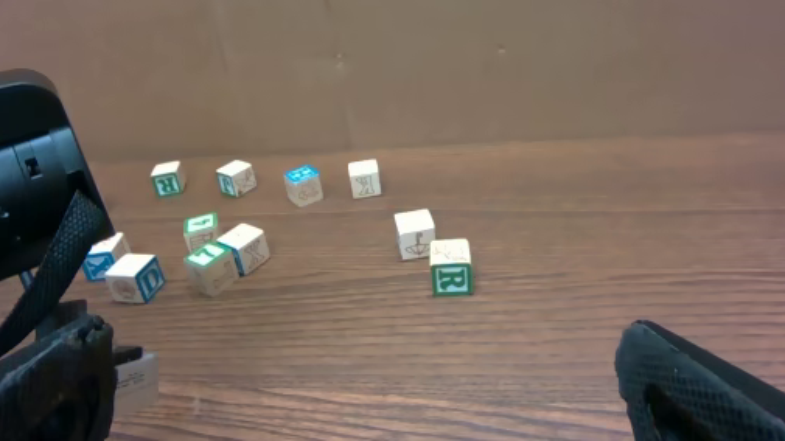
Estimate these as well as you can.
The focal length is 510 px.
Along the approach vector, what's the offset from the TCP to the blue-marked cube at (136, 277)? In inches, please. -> Approx. 10.3 inches.
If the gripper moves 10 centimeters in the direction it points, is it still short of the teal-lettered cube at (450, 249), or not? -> Yes.
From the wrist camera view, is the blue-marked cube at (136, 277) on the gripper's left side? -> Yes.
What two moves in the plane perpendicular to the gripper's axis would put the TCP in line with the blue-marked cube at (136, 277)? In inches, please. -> 7.9 inches left and 7.4 inches down.
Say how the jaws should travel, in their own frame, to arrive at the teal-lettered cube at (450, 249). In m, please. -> 0.053 meters right, 0.152 meters down and 0.251 meters forward.
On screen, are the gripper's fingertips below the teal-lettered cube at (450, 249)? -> Yes.
